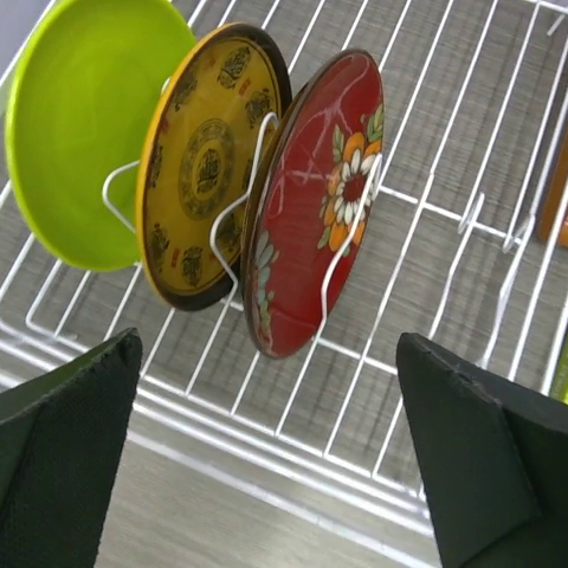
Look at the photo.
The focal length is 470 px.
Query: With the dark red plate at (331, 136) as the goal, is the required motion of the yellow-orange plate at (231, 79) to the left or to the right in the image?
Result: right
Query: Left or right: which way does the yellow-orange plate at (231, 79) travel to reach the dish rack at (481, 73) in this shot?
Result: right
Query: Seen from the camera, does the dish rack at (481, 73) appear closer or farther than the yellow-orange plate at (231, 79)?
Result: farther
